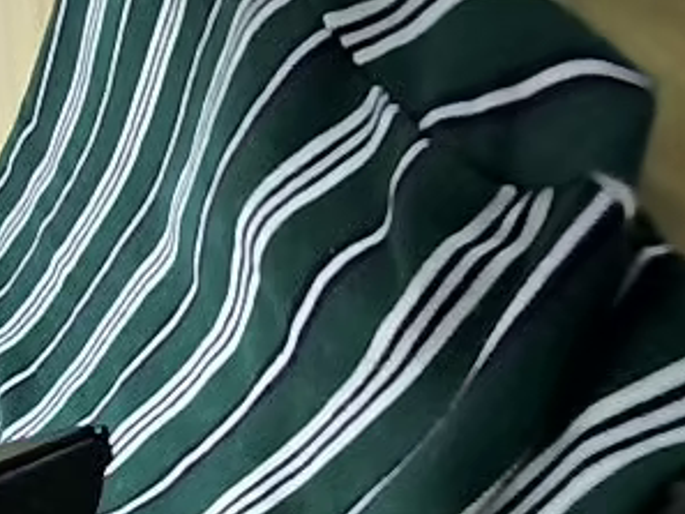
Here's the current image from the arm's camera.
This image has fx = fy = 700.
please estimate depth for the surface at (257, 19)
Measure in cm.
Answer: About 14 centimeters from the camera.
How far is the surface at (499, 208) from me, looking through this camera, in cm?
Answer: Looks like 9 centimeters.
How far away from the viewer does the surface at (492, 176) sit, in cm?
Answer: Around 9 centimeters.
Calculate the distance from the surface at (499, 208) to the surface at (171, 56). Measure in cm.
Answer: approx 11 centimeters
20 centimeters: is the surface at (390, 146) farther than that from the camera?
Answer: No.
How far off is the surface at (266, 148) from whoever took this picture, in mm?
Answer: Depth: 138 millimeters.
